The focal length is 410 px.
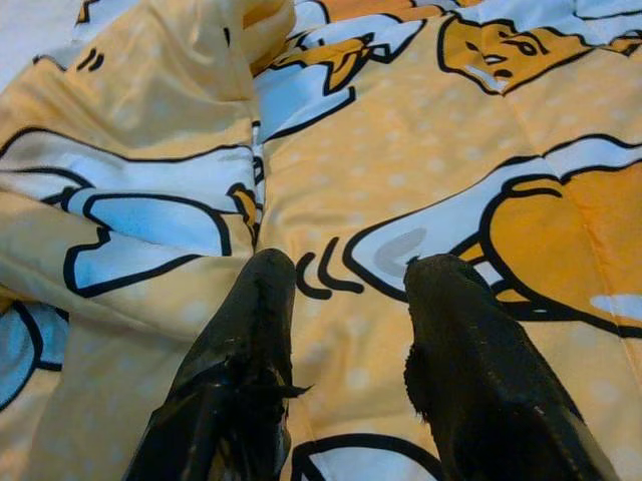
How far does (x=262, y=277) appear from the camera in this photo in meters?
0.089

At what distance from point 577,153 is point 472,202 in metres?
0.081

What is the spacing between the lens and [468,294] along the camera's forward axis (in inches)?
3.10

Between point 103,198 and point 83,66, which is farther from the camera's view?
point 83,66

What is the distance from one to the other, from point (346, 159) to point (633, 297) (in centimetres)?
18.5

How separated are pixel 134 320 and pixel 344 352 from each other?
0.105 metres

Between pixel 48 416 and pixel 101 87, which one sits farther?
pixel 101 87

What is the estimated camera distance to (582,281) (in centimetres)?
19.4

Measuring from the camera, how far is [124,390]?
22.8 centimetres

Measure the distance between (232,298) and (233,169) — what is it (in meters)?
0.222

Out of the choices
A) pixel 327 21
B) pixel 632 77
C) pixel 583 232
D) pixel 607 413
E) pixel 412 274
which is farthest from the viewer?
pixel 327 21

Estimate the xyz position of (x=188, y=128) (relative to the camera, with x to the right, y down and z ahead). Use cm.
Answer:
(-10.6, -8.6, 32.4)

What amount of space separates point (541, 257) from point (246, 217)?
16.7 centimetres

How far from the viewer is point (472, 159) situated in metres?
0.266

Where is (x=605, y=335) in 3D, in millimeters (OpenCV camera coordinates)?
(127, 44, 177)

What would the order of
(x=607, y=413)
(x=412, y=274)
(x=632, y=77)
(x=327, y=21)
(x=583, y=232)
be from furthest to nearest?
1. (x=327, y=21)
2. (x=632, y=77)
3. (x=583, y=232)
4. (x=607, y=413)
5. (x=412, y=274)

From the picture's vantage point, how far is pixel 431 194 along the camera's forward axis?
25.1 cm

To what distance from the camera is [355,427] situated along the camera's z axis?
0.183 meters

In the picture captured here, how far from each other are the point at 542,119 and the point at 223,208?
23.0cm

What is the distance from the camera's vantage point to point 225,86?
324 millimetres

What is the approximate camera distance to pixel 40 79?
1.034 ft

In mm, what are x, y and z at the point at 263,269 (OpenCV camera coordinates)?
(-13, 8, 94)

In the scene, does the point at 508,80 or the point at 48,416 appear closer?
the point at 48,416
